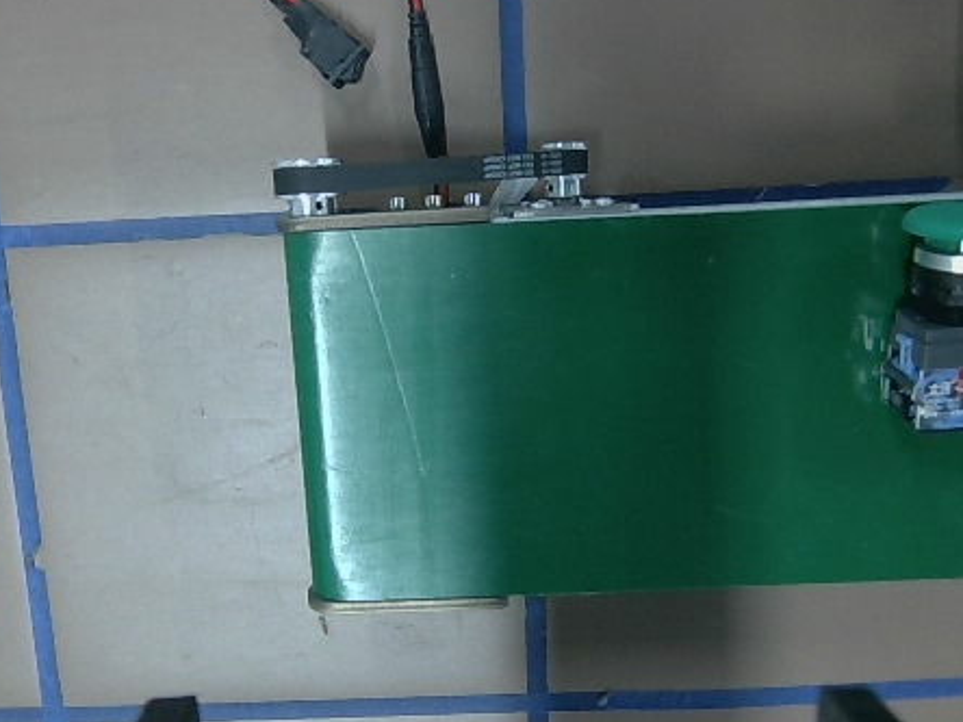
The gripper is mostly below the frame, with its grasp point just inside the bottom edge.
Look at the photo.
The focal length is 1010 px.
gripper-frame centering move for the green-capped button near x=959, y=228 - Right by 17.6 centimetres and up by 7.9 centimetres
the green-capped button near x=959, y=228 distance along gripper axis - 20.7 centimetres
